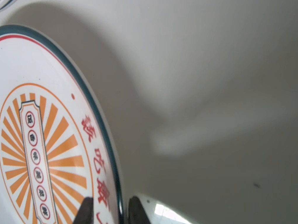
Query: Roughly how far is the plastic bin located at <227, 10> from the point at <71, 135> in the actual scene?
Result: Around 9.1cm.
Query: What's the z-distance of the plastic bin located at <227, 10> from the camera?
Result: Around 7.2cm.
Query: how far away is the point at <217, 167> from the camera in this shot
Result: Around 8.7cm.
